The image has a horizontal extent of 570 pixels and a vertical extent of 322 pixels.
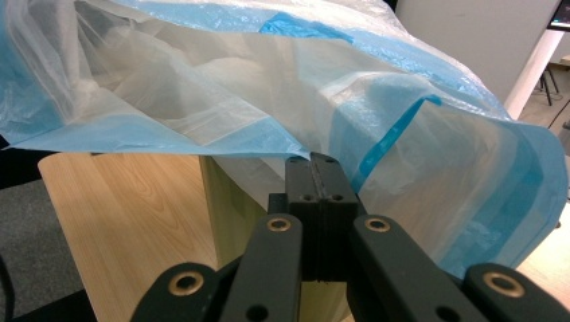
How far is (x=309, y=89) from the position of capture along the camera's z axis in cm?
14.4

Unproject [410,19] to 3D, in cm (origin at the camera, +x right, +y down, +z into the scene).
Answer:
(74.5, -83.4, 171.3)

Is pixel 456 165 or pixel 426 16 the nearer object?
pixel 456 165

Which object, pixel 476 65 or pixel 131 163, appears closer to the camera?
pixel 131 163

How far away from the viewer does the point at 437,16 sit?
5.299 ft

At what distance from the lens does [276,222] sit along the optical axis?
0.072m

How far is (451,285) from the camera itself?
5.1 centimetres

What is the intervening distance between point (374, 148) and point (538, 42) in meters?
1.806

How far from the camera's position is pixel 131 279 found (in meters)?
0.281

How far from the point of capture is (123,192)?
15.35 inches

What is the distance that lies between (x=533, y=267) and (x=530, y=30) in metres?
1.548

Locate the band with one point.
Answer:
(386, 142)

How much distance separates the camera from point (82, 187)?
15.43 inches

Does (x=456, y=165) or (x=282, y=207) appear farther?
(x=456, y=165)

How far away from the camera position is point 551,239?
1.258ft

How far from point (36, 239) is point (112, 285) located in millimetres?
1100

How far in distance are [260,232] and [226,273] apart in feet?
0.038

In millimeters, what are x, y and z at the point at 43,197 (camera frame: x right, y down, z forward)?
(-1041, 162, 1255)
